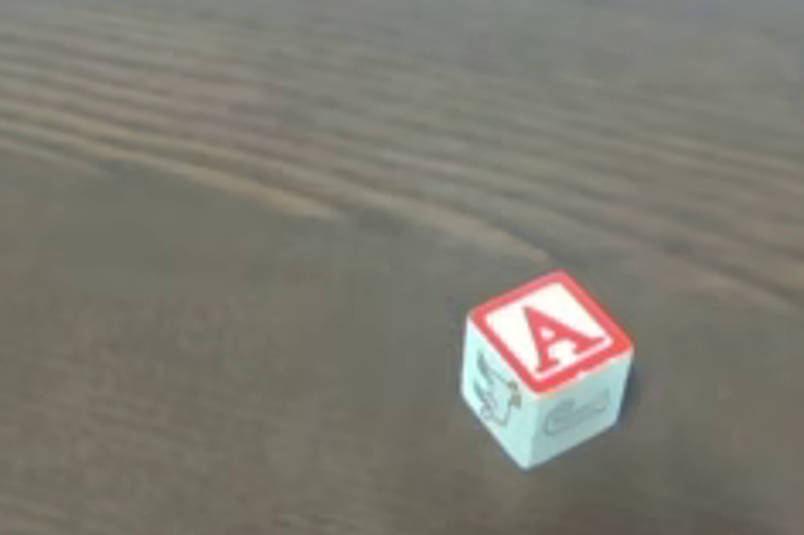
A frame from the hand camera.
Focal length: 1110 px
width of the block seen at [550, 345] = 1.7in
